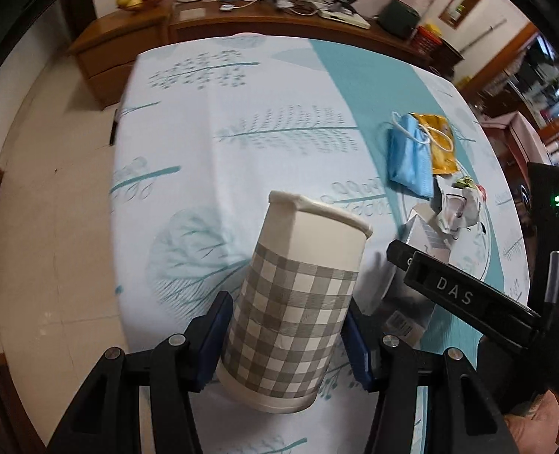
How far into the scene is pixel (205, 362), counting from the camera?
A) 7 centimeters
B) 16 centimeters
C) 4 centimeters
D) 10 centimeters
A
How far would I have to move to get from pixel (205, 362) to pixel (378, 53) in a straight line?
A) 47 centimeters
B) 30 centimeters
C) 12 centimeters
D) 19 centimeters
A
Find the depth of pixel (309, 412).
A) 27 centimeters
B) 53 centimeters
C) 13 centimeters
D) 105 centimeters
C
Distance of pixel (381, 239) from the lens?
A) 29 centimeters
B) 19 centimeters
B
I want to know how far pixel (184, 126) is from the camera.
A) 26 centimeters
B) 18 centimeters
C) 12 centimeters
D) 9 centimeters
B
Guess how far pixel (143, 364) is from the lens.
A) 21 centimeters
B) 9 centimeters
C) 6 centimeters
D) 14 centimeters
C
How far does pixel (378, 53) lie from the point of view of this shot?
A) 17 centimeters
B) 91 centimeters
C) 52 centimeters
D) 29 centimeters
D
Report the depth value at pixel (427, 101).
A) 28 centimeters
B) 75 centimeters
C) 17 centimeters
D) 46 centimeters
A
